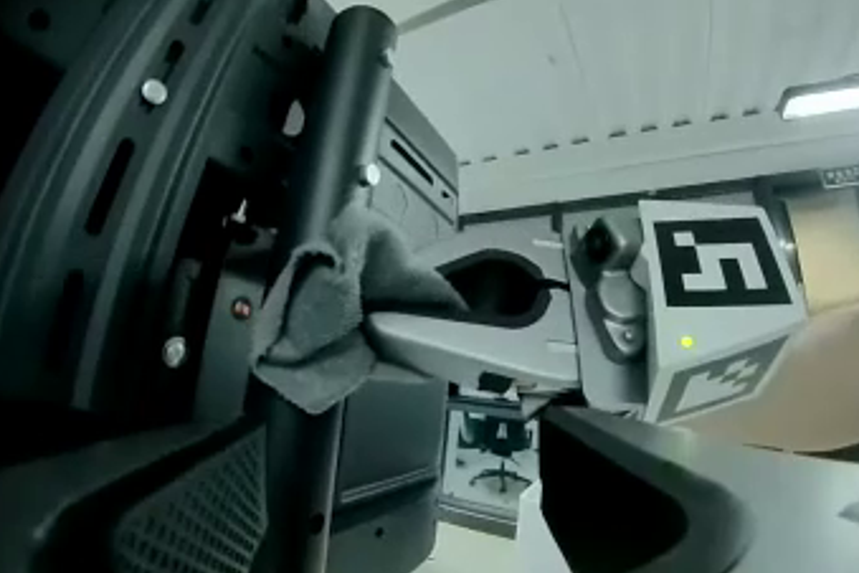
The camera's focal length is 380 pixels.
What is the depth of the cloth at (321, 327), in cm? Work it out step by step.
True span: about 8.8 cm
Opposite edges: (262, 378), (411, 253)
Apparent span = sqrt((411 - 262)^2 + (378 - 253)^2) = 194 px
Depth = focal length * true span / apparent span = 380 * 8.8 / 194 = 17.2 cm
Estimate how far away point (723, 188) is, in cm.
249.0
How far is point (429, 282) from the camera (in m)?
0.175
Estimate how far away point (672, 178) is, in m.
2.580
